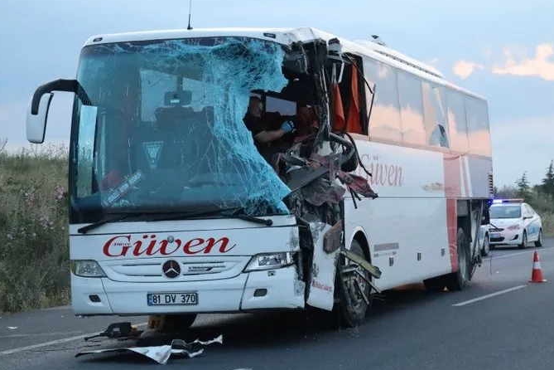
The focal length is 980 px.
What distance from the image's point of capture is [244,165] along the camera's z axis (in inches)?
391

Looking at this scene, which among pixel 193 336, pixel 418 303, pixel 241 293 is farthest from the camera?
pixel 418 303

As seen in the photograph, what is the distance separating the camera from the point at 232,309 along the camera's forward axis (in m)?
9.76

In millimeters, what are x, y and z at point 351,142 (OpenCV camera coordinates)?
(861, -492, 11298)

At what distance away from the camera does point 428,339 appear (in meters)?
11.0

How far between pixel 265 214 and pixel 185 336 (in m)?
2.47

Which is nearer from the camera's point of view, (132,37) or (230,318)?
(132,37)

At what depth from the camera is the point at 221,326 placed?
12501 millimetres

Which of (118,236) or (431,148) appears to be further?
(431,148)

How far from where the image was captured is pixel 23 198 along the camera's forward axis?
2203cm

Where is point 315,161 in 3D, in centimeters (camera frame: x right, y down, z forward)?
(42, -26, 1067)

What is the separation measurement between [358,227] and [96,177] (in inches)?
137

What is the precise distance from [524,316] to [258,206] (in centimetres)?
495

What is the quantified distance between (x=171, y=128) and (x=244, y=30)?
4.33 ft

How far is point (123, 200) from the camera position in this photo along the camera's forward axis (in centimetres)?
996

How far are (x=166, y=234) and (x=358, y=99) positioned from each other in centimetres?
360

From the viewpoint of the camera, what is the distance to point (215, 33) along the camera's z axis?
1018 centimetres

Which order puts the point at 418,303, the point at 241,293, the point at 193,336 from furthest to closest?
the point at 418,303
the point at 193,336
the point at 241,293

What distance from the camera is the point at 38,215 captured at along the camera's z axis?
20.4 meters

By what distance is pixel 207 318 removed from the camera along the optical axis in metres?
13.6

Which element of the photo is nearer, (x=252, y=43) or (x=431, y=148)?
(x=252, y=43)

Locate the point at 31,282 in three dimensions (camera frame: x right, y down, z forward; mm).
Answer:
(-4240, 1683, 16972)

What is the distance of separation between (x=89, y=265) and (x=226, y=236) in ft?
4.87
